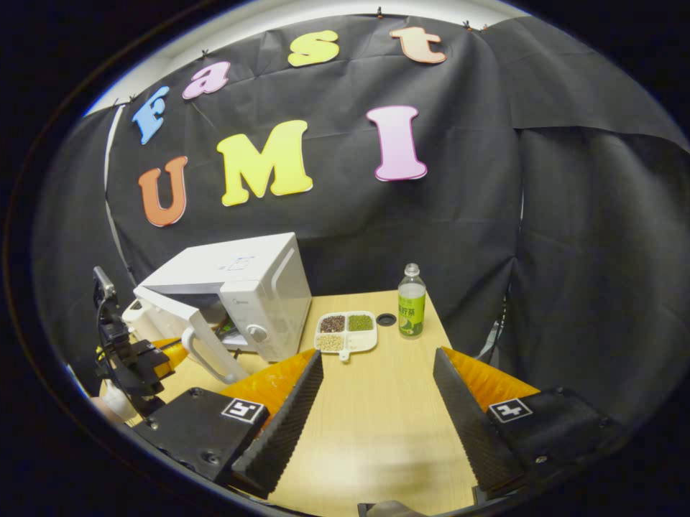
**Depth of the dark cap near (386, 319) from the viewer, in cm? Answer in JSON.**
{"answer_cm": 58.9}

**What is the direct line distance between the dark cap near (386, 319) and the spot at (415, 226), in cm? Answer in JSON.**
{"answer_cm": 36.4}

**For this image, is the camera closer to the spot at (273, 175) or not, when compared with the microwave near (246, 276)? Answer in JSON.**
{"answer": false}

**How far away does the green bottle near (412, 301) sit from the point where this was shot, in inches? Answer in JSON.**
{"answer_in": 17.9}

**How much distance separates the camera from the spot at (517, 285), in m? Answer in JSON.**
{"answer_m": 0.714}

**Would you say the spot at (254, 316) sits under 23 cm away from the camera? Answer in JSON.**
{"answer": false}

